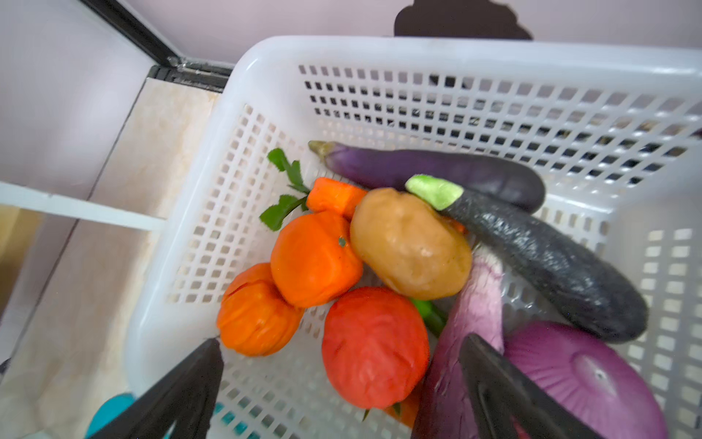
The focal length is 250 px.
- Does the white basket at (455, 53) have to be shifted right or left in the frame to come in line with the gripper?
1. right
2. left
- 2
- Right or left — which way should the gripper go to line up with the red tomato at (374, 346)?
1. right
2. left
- 1
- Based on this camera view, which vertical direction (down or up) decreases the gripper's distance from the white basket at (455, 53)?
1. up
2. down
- 1
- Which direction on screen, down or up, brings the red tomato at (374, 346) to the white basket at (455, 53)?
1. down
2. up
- 2
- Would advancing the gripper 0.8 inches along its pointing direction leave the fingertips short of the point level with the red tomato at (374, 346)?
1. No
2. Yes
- 2
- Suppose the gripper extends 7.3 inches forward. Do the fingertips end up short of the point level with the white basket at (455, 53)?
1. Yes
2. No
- 2
